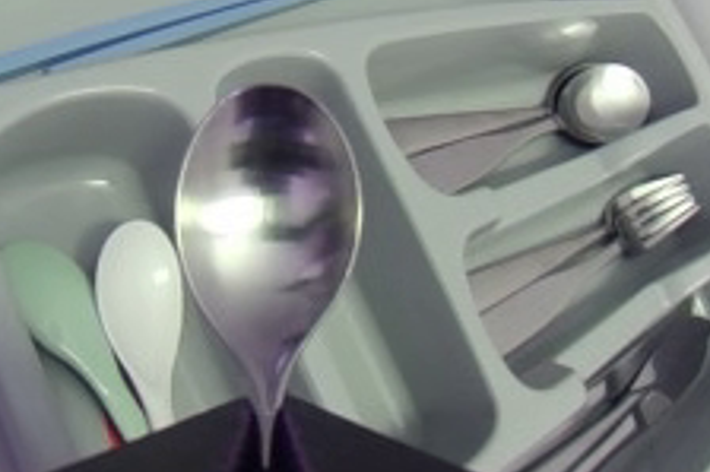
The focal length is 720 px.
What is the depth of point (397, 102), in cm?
27.6
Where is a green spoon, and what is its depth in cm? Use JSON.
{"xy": [52, 308], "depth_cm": 17.8}
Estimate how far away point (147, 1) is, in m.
0.241
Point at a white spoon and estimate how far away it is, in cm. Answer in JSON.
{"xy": [137, 293], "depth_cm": 18.9}
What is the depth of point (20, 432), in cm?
14.2
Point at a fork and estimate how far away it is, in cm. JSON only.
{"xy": [648, 207], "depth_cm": 32.3}
